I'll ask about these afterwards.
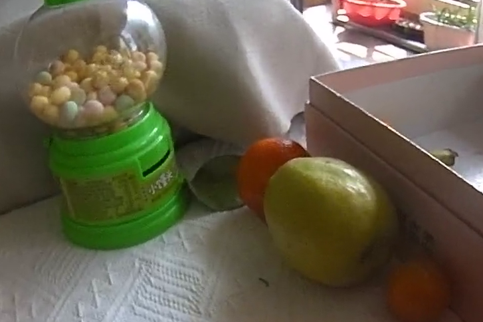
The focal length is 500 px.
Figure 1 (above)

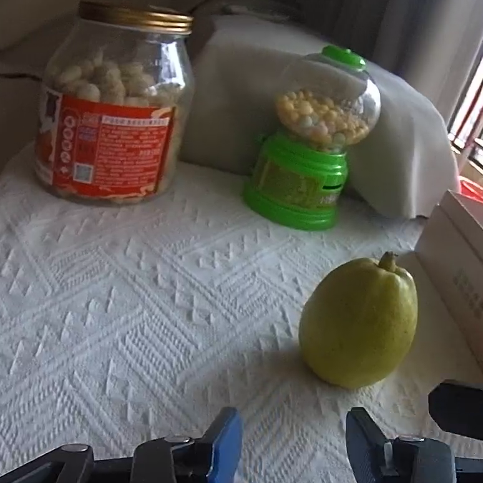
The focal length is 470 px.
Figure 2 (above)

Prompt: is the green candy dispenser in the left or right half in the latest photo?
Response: Right.

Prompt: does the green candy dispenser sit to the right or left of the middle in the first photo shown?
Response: Left.

